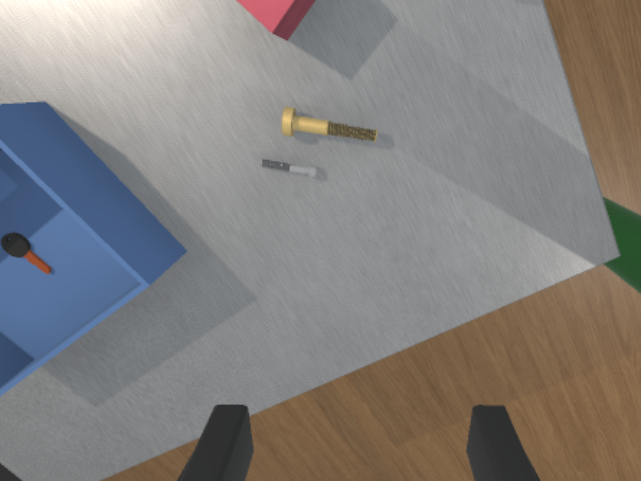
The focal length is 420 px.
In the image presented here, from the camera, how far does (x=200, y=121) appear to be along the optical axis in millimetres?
319

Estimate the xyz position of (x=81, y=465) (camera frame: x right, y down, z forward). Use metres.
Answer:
(-0.246, 0.238, 0.459)

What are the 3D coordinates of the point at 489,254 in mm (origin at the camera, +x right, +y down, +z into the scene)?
(138, 11, 325)

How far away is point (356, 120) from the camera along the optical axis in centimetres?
30.4

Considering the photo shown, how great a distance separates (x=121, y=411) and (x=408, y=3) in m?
0.431

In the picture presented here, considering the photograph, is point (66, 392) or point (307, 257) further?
point (66, 392)

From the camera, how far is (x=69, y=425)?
1.441 ft

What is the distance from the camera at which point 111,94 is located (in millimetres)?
321

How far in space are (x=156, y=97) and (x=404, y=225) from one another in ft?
0.649

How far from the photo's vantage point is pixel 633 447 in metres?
1.331

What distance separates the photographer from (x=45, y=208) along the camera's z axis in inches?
13.96

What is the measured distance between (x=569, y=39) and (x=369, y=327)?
976mm

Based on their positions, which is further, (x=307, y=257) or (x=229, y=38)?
(x=307, y=257)

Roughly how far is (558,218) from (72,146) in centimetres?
35.8

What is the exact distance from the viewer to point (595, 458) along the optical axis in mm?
1367

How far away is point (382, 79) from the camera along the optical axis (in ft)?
0.961
